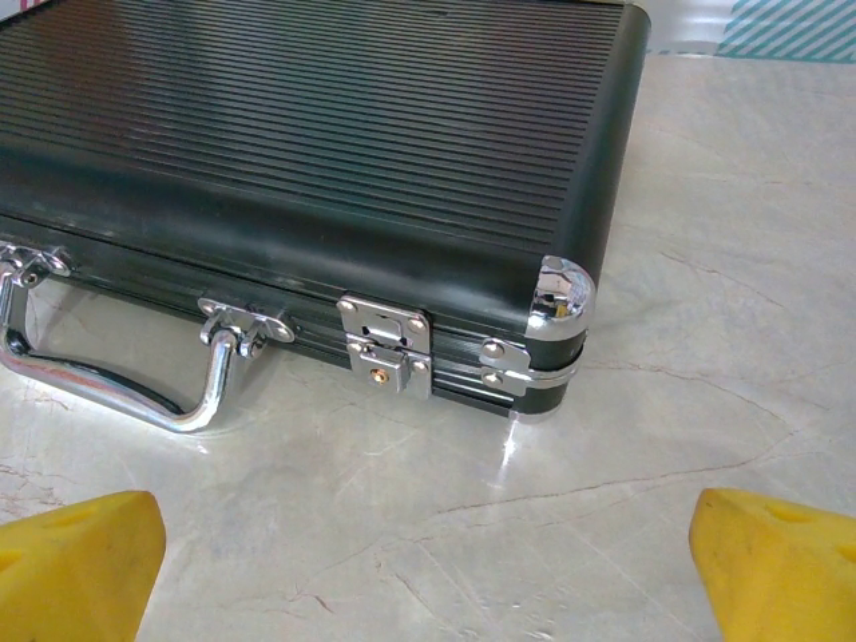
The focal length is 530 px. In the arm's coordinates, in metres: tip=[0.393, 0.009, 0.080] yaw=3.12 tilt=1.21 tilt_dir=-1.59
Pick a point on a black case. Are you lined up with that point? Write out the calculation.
Black case: at (388, 173)
Going straight down, the gripper lands at: (424, 617)
Error right in the image: about -0.009 m
Error up in the image: about 0.101 m
Image right, in the arm's axes = (cos(yaw), sin(yaw)) = (cos(3.12), sin(3.12)) = (-1.000, 0.022)
Image up, in the arm's axes = (-sin(yaw), cos(yaw)) = (-0.022, -1.000)
Move = error right * image right + error up * image up = -0.009 * (-1.000, 0.022) + 0.101 * (-0.022, -1.000) = (0.007, -0.101) m
New position = tip + move = (0.393, 0.009) + (0.007, -0.101) = (0.400, -0.092) m
Length of the move = sqrt(0.007^2 + (-0.101)^2) = 0.101 m
Lined up (within 0.02 m)? 0.101 >= 0.02, so no
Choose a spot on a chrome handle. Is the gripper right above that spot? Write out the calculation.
Chrome handle: at (24, 268)
Going straight down, the gripper lands at: (424, 617)
Error right in the image: about -0.142 m
Error up in the image: about 0.104 m
Image right, in the arm's axes = (cos(yaw), sin(yaw)) = (cos(3.12), sin(3.12)) = (-1.000, 0.022)
Image up, in the arm's axes = (-sin(yaw), cos(yaw)) = (-0.022, -1.000)
Move = error right * image right + error up * image up = -0.142 * (-1.000, 0.022) + 0.104 * (-0.022, -1.000) = (0.140, -0.107) m
New position = tip + move = (0.393, 0.009) + (0.140, -0.107) = (0.533, -0.098) m
Length of the move = sqrt(0.140^2 + (-0.107)^2) = 0.176 m
Lined up (within 0.02 m)? 0.176 >= 0.02, so no
